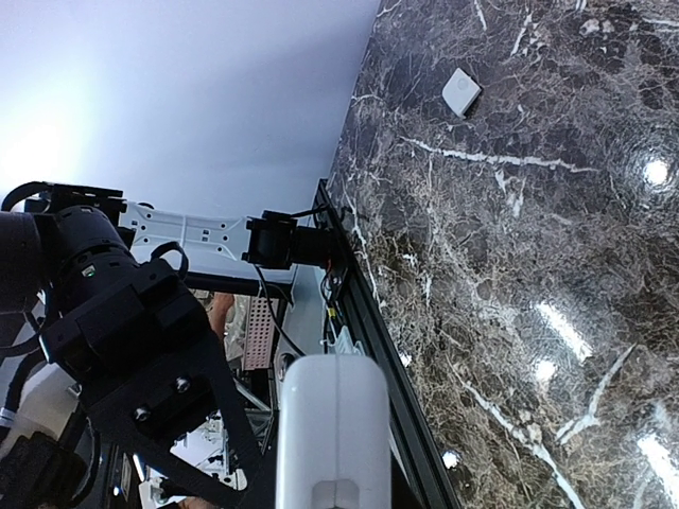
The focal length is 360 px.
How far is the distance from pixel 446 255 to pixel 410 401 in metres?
0.14

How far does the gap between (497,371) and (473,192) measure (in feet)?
0.46

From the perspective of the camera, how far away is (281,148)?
0.70m

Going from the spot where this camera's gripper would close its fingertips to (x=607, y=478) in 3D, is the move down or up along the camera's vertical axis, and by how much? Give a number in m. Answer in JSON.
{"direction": "down", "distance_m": 0.062}

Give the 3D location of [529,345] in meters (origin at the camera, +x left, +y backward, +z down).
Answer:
(-0.126, -0.200, 0.056)

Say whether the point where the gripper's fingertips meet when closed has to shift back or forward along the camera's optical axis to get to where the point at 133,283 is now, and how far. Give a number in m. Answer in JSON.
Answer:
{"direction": "forward", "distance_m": 0.035}

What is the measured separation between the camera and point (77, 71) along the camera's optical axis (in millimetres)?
534

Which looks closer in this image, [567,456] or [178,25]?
[567,456]

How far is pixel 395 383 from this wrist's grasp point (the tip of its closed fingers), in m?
0.28

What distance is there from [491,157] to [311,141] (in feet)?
1.64

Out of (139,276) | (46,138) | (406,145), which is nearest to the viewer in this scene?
(139,276)

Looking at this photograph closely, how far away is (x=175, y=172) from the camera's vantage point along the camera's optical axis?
27.15 inches

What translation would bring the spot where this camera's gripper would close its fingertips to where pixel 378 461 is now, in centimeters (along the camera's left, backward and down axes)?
(-0.6, 4.9, -2.3)

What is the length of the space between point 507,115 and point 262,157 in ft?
1.79

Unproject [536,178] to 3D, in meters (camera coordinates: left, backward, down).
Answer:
(-0.137, -0.211, -0.051)

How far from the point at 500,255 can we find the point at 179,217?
411 mm

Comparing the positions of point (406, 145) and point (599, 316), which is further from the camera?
point (406, 145)

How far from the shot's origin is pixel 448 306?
0.956ft

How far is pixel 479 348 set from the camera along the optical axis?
24.7 centimetres

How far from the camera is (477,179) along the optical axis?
272mm

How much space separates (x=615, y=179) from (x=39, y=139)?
2.985 ft

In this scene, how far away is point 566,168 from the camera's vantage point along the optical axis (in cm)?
18.6

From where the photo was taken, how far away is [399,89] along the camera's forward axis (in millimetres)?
432

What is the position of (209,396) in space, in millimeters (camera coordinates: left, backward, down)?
(54, -150, 63)

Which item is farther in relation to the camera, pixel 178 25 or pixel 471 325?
pixel 178 25

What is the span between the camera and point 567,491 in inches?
5.65

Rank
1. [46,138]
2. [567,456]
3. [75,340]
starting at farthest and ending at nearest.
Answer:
[46,138], [567,456], [75,340]
